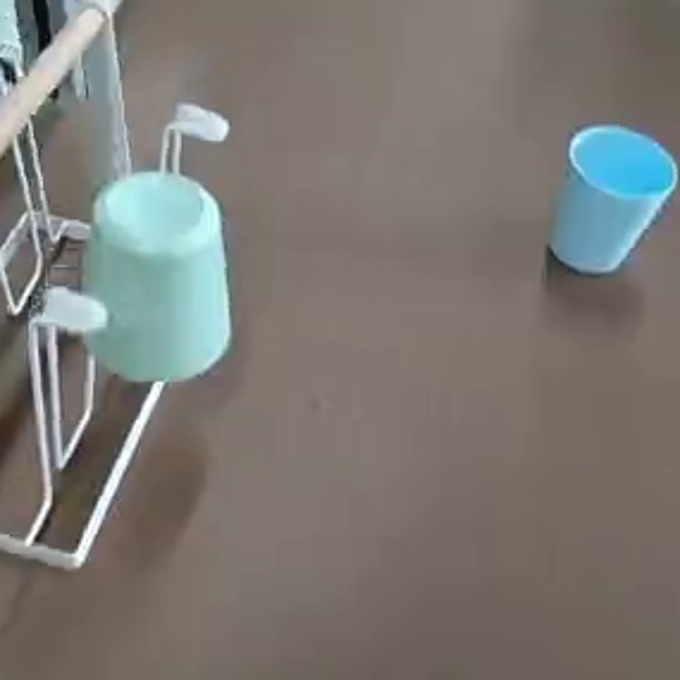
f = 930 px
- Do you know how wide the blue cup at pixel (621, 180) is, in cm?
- 6.5 cm.
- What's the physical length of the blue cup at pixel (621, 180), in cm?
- 10.4 cm.
